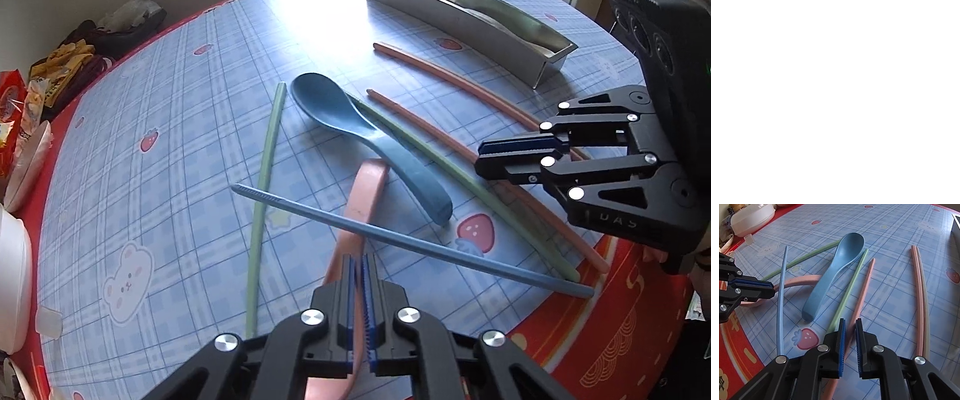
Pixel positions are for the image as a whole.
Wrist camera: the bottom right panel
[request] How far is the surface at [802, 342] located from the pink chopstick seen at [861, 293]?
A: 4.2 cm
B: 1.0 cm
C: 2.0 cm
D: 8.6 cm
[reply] D
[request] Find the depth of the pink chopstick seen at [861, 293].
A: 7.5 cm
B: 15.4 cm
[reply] B
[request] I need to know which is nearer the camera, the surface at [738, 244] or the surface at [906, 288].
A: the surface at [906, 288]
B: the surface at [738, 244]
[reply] A
